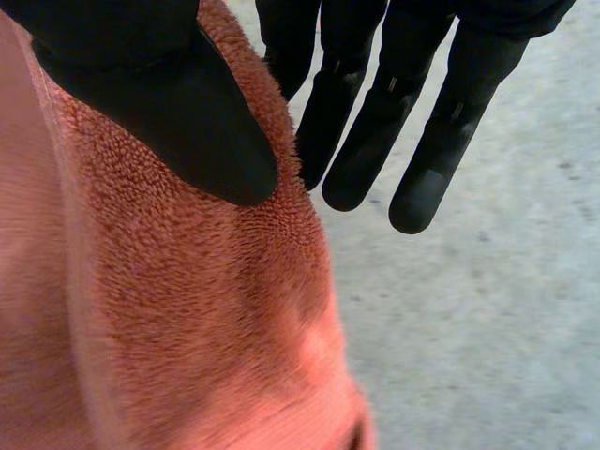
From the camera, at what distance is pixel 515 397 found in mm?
513

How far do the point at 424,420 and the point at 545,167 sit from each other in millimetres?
427

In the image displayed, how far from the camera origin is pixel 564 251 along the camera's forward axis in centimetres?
55.6

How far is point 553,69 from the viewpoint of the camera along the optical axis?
2.005 ft

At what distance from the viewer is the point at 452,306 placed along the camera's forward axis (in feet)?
1.75

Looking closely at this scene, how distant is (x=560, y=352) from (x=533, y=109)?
0.38m

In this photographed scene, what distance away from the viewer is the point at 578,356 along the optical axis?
52.7 cm

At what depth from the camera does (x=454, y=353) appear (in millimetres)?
521

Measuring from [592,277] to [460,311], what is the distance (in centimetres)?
21.3

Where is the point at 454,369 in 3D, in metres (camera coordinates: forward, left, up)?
(0.517, -0.222, -0.208)

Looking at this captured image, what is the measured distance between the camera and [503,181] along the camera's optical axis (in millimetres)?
572

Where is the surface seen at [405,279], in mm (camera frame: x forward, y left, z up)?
(536, -158, -84)

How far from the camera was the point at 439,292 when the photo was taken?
1.756 feet

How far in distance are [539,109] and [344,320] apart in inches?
18.40

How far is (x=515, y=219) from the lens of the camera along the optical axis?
0.56m

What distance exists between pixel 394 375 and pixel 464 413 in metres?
0.11

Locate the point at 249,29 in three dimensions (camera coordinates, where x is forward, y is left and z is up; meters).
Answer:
(0.598, 0.076, 0.313)

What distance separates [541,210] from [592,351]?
8.43 inches
